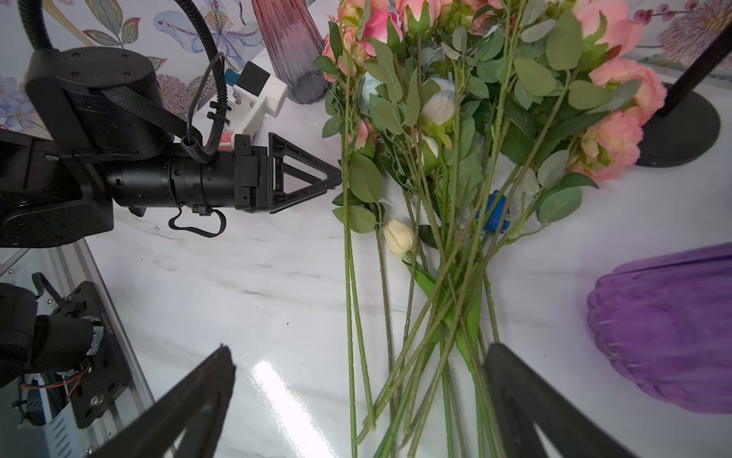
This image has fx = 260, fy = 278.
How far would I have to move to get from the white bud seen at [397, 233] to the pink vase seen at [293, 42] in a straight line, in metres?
0.323

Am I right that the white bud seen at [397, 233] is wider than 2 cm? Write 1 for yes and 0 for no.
1

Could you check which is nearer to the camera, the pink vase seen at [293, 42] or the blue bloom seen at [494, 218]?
blue bloom

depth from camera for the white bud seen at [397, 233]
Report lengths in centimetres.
29.3

